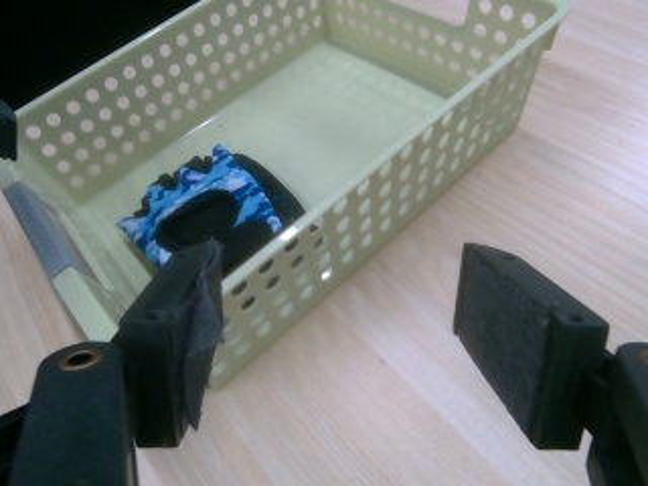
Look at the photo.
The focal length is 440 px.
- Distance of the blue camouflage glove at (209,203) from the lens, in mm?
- 275 mm.
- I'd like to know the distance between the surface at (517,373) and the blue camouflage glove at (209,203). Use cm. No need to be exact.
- 23 cm.
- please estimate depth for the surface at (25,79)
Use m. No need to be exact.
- 0.72 m.
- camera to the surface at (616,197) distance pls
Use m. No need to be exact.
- 0.26 m.
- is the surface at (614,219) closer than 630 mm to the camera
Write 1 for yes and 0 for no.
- 1
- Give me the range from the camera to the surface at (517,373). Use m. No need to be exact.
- 0.08 m.
